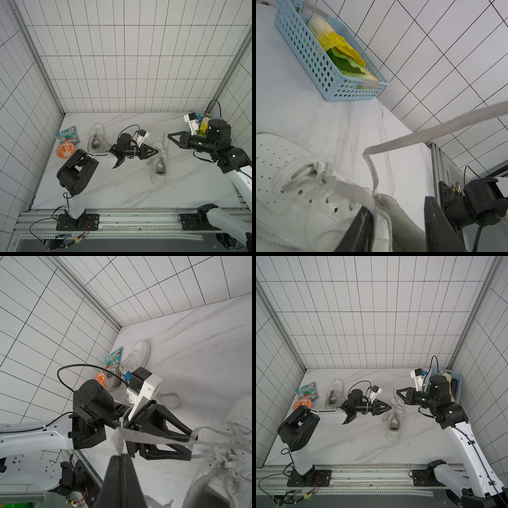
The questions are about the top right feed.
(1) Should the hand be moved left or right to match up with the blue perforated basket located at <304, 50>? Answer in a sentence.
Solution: To line up with the blue perforated basket located at <304, 50>, the gripper must shift left.
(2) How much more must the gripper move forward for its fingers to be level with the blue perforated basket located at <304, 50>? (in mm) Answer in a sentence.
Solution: The blue perforated basket located at <304, 50> lies ahead of the gripper tips, along the gripper axis, by 307 mm.
